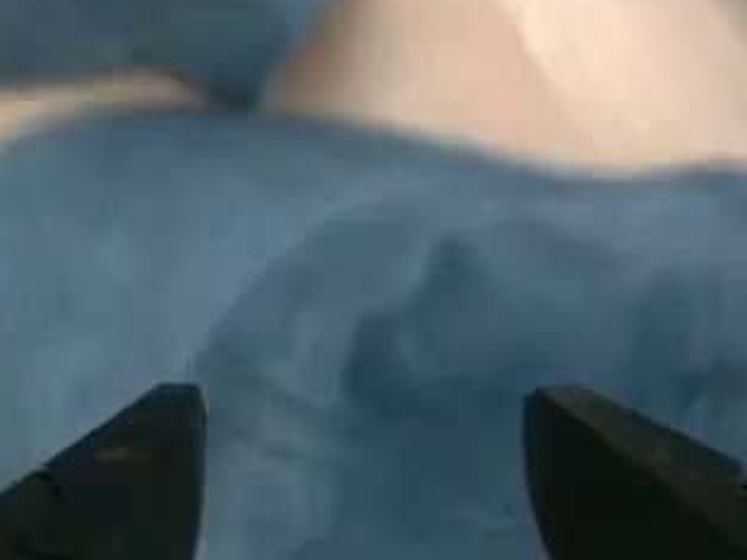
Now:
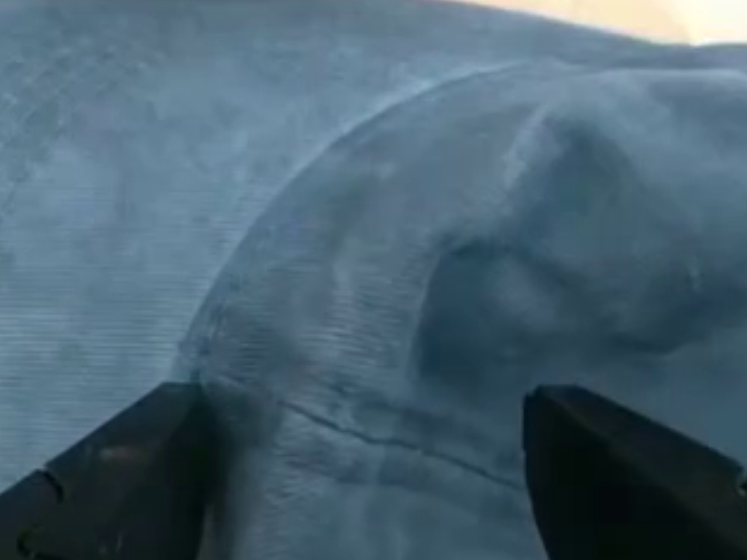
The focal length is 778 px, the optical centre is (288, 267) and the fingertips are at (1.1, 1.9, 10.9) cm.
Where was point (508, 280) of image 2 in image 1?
[407, 340]
